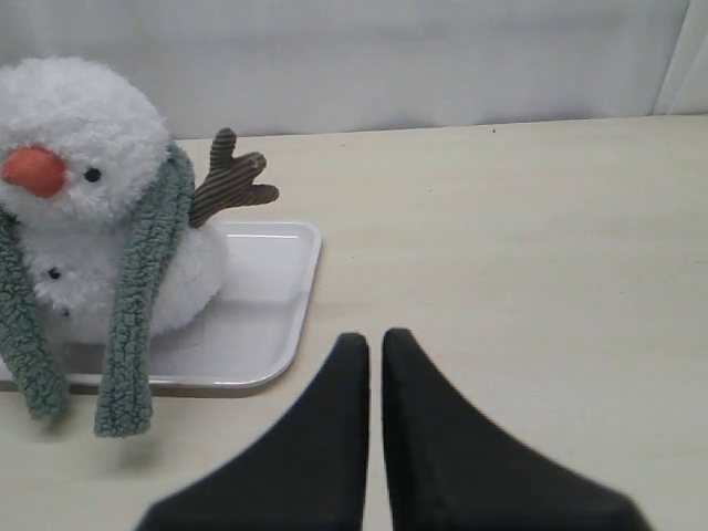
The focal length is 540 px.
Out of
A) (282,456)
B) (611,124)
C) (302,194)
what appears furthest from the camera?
(611,124)

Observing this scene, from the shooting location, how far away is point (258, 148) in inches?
26.32

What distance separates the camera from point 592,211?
50.5 cm

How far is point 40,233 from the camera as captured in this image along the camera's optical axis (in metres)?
0.32

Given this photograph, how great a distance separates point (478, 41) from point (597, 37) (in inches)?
5.33

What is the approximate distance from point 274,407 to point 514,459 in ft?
0.96

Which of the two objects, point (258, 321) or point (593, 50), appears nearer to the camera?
point (258, 321)

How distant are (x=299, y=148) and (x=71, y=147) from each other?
0.39 metres

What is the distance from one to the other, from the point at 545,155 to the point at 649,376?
32.0 centimetres

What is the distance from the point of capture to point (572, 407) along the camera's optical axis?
0.33 metres

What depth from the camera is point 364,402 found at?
0.09m

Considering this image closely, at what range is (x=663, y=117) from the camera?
67.6 centimetres

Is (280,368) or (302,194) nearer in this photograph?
(280,368)

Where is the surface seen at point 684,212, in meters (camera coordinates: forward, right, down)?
(0.497, 0.299, -0.027)

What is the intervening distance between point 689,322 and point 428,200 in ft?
0.80

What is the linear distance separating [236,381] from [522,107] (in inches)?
20.04

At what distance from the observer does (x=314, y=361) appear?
371 millimetres

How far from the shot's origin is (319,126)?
70.1 cm

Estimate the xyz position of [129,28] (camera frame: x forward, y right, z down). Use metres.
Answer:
(0.634, -0.257, -0.248)

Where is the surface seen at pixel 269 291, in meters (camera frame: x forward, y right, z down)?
(0.434, -0.067, 0.038)

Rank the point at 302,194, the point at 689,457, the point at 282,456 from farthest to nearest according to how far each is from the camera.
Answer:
the point at 302,194
the point at 689,457
the point at 282,456

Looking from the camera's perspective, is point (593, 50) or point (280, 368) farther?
point (593, 50)

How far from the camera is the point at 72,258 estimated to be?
0.33 metres
